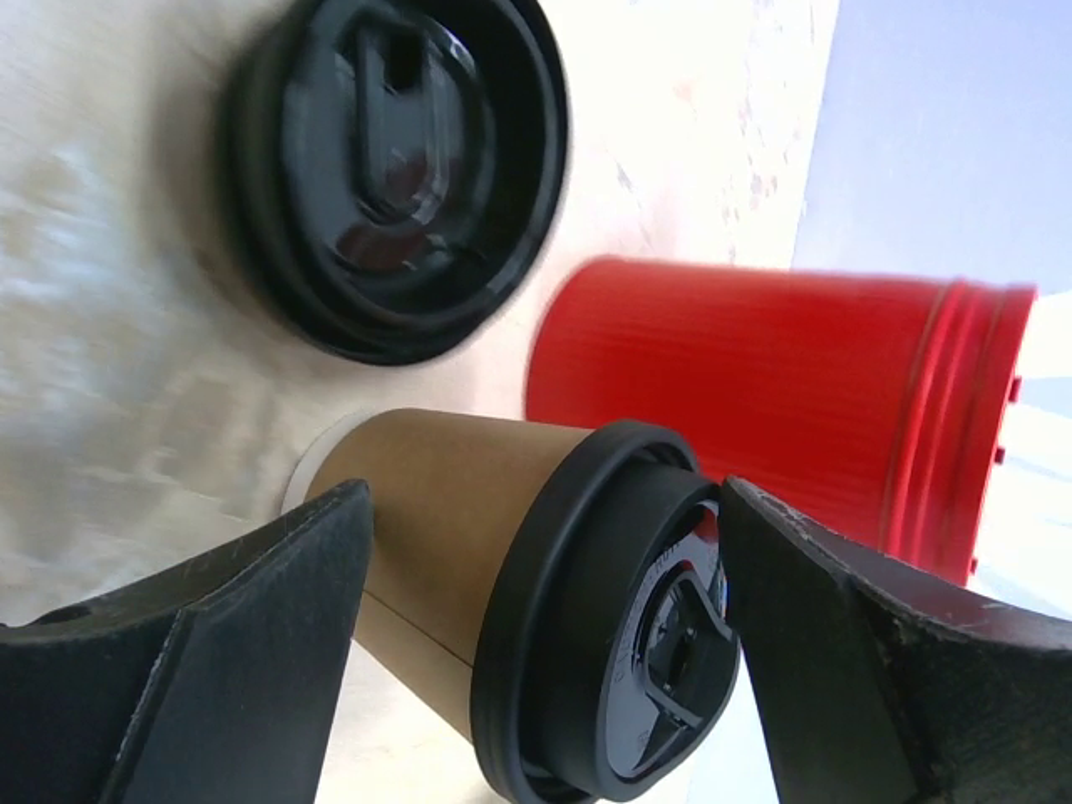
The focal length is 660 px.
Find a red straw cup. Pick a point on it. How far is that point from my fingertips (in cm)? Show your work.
Where the fingertips would meet: at (543, 491), depth ≈ 14.9 cm
Red straw cup: at (846, 392), depth ≈ 18.8 cm
Ahead = object depth - fingertip depth = 18.8 - 14.9 = 3.9 cm
Right of the fingertips ≈ 8.7 cm
Down from the fingertips ≈ -2.3 cm
Distance = sqrt(ahead^2 + right^2 + down^2) = sqrt(3.9^2 + 8.7^2 + (-2.3)^2) = 9.8 cm
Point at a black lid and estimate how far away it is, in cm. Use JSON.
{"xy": [392, 129], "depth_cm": 15.4}
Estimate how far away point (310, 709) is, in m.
0.109
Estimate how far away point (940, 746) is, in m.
0.065
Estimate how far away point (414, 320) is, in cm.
16.5
